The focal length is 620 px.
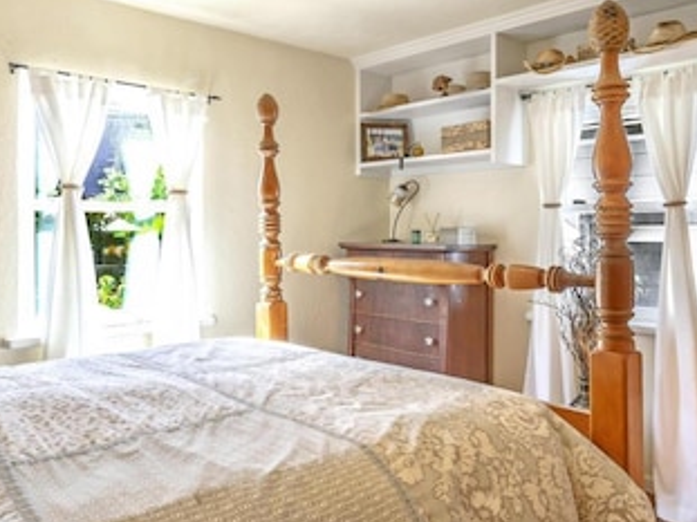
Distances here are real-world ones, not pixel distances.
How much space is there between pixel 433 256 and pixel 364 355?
30.2 inches

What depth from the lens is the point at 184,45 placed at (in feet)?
11.1

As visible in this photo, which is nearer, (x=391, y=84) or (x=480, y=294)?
(x=480, y=294)

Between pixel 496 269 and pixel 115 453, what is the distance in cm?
112

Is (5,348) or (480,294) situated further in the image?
(480,294)

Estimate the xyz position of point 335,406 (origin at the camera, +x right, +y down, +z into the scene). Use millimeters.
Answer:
(-31, 352, 1550)

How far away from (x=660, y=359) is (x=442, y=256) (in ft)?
3.97

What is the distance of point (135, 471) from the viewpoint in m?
1.15

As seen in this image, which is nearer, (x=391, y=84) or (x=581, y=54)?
(x=581, y=54)

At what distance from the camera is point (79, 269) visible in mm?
2937

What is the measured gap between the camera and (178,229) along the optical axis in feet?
10.8

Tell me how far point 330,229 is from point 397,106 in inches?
35.8

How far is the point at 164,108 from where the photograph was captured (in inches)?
129

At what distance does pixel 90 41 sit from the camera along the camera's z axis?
3042mm

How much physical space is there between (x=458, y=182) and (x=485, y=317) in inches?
35.9

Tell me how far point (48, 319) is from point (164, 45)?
1.52 m

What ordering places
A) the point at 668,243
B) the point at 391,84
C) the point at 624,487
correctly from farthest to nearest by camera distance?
the point at 391,84 → the point at 668,243 → the point at 624,487

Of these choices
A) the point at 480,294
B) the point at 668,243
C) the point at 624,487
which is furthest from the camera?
the point at 480,294

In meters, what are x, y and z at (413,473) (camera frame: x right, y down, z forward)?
(0.13, 0.41, 1.24)

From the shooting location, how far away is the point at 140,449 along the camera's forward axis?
1271 mm

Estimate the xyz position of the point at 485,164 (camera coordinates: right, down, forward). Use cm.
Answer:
(81, -57, 362)

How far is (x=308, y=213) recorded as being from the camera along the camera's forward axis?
3.97 meters

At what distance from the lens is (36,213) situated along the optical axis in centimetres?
302
